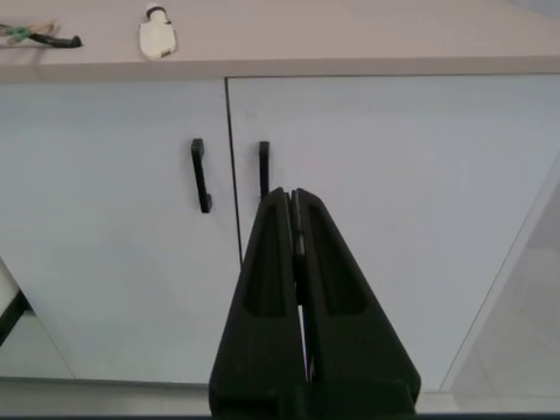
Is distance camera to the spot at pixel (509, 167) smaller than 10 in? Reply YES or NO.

NO

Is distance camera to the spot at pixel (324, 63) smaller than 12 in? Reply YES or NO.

NO

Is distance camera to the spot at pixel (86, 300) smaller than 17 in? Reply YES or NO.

NO

